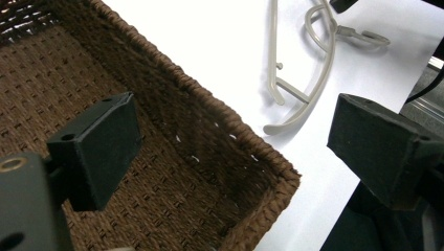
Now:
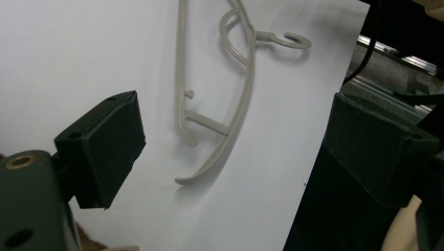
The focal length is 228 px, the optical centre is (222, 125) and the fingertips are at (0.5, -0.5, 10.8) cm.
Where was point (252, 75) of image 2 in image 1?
[332, 60]
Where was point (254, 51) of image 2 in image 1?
[335, 42]
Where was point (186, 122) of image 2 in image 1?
[276, 86]
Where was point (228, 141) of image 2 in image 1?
[309, 107]
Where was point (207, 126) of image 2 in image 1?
[292, 92]
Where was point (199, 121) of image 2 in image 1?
[286, 88]
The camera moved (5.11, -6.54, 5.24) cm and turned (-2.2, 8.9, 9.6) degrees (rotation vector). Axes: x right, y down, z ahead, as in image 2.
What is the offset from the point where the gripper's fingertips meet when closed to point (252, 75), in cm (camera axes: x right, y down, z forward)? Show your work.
In image 1: (332, 60)
Lens distortion: small
Corrected for the turn = (332, 60) rotated by (2.2, -8.9, -9.6) degrees = (280, 40)
Disparity in y = 40 − 75 = -35 px
Pixels from centre = 40 − 125 = -85 px
Depth = (focal length × move down − pixels from centre × move ahead) ÷ disparity = (228 × (-6.54) − (-85) × 5.24) ÷ (-35) = (-1491.12 − (-445.4)) ÷ (-35) = -1045.72 ÷ (-35) = 29.9 cm
Right of the camera = (x − centre x) × depth ÷ focal length = (252 − 222) × 29.9 ÷ 228 = 3.9 cm
Down from the camera = (y − centre y) × depth ÷ focal length = (75 − 125) × 29.9 ÷ 228 = -6.6 cm
From the fingertips = (right, down, depth) − fingertips = (3.9, -6.6, 29.9) − (0.5, -0.5, 10.8) = (3.4, -6.1, 19.1) cm
Would the fingertips close on that exact spot? no
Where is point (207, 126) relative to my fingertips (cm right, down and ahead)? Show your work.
In image 1: (292, 92)
Lens distortion: small
Corrected for the turn = (292, 92) rotated by (2.2, -8.9, -9.6) degrees = (248, 76)
Disparity in y = 76 − 126 = -50 px
Pixels from centre = 76 − 125 = -49 px
Depth = (focal length × move down − pixels from centre × move ahead) ÷ disparity = (228 × (-6.54) − (-49) × 5.24) ÷ (-50) = (-1491.12 − (-256.76)) ÷ (-50) = -1234.36 ÷ (-50) = 24.7 cm
Right of the camera ≈ -1.5 cm
Down from the camera ≈ 0.0 cm
From the fingertips = (right, down, depth) − fingertips = (-1.5, 0.0, 24.7) − (0.5, -0.5, 10.8) = (-2.0, 0.5, 13.9) cm
Would the fingertips close on that exact spot? no
